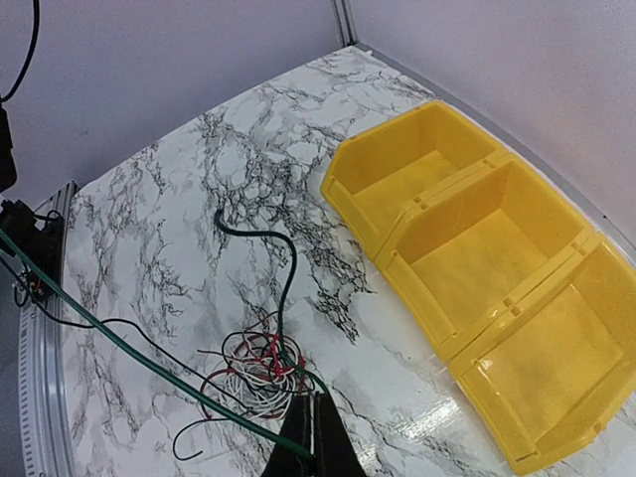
Would the yellow plastic three-compartment bin at column 520, row 295 survive a crop that discards the left half of the image? Return JSON. -> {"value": "yes"}
If only the left half of the picture were blacked out, would the yellow tray at column 549, row 373 be mostly blacked out too? Return JSON. -> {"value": "no"}
